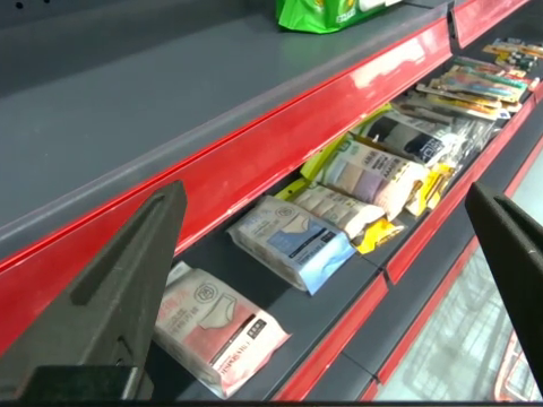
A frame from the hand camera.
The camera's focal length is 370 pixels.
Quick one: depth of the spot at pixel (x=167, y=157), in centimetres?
About 19.3 centimetres.
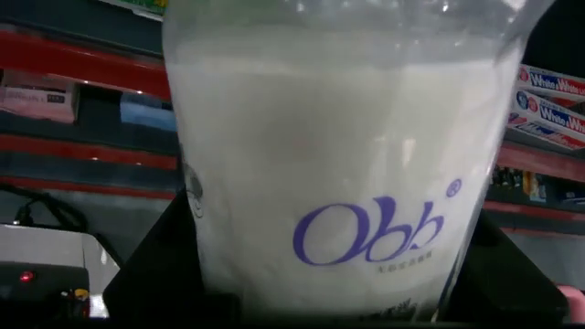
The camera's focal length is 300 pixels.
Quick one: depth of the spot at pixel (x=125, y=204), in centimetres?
About 104.8 centimetres.
